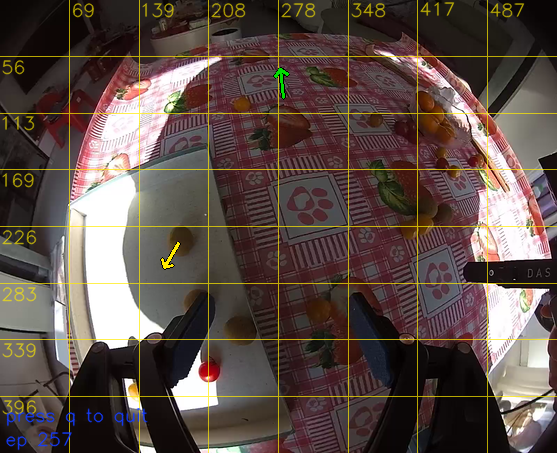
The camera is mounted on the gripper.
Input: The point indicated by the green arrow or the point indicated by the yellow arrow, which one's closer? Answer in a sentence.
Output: The point indicated by the yellow arrow is closer to the camera.
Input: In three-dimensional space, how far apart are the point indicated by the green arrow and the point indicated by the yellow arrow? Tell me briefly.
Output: Around 36.9 centimeters.
